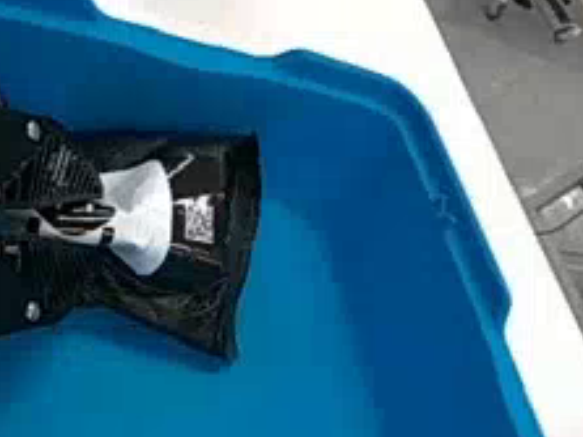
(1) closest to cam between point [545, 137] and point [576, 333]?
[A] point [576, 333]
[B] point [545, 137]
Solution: [A] point [576, 333]
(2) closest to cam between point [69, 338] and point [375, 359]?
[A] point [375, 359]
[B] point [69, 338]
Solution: [B] point [69, 338]
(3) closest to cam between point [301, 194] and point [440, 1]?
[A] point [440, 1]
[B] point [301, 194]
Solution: [B] point [301, 194]
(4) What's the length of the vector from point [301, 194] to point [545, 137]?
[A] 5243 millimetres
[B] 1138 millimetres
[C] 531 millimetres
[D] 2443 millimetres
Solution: [D] 2443 millimetres
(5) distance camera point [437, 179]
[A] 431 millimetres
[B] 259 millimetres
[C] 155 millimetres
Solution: [B] 259 millimetres
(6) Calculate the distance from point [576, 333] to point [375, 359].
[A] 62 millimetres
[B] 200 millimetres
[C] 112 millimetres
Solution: [B] 200 millimetres
